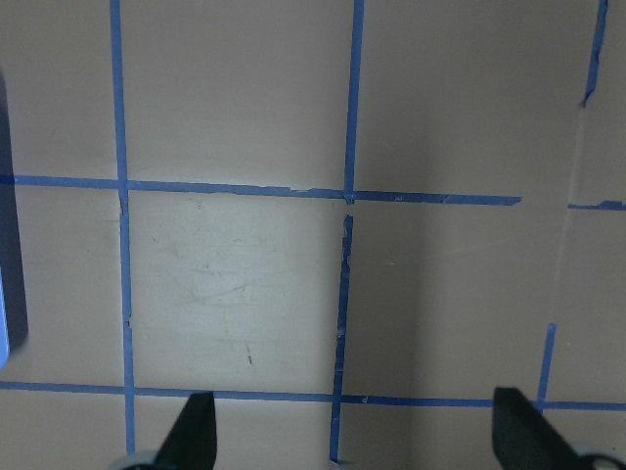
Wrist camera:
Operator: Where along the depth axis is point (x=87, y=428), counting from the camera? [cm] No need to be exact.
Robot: About 53 cm
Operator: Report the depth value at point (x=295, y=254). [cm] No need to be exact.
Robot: About 50 cm
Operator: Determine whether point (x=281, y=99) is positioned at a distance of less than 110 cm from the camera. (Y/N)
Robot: Y
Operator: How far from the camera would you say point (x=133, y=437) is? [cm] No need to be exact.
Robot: About 54 cm
